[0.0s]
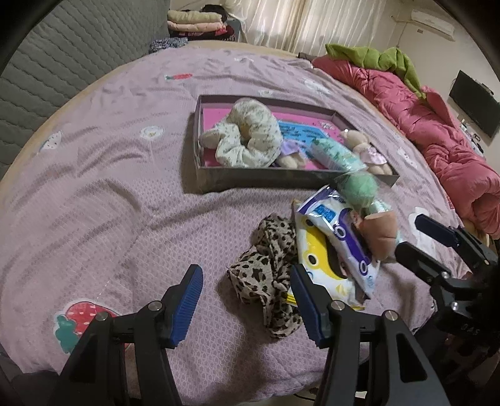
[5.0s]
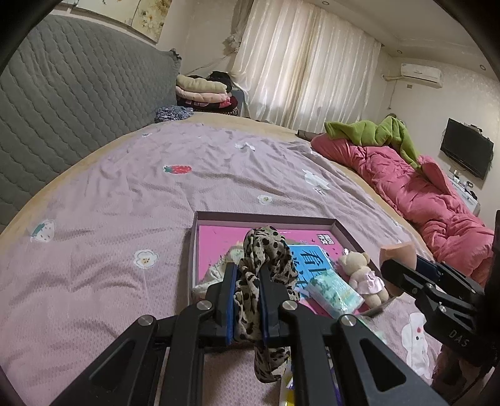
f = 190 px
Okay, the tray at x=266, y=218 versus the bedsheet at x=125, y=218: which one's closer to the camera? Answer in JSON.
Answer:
{"answer": "bedsheet"}
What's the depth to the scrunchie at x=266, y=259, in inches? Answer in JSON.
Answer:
{"answer_in": 4.6}
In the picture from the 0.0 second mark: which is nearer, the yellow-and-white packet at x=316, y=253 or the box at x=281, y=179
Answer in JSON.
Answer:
{"answer": "yellow-and-white packet"}
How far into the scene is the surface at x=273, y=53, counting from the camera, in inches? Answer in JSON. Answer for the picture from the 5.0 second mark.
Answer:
{"answer_in": 74.3}
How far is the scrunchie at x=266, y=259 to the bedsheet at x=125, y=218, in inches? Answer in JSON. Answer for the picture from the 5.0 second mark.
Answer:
{"answer_in": 11.2}
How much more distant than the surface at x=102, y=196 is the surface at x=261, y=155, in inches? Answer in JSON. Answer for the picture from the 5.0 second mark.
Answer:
{"answer_in": 15.0}
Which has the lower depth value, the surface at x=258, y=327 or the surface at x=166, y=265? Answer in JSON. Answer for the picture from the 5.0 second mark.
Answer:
{"answer": "surface at x=258, y=327"}
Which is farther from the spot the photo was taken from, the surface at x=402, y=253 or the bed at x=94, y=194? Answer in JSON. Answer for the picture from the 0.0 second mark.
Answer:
{"answer": "bed at x=94, y=194"}
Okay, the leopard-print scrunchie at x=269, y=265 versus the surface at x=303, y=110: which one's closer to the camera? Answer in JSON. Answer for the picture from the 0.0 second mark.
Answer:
{"answer": "leopard-print scrunchie at x=269, y=265"}
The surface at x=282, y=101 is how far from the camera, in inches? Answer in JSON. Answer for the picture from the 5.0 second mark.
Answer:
{"answer_in": 92.7}
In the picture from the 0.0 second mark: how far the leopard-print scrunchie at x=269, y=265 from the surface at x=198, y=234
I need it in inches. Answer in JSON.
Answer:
{"answer_in": 2.7}
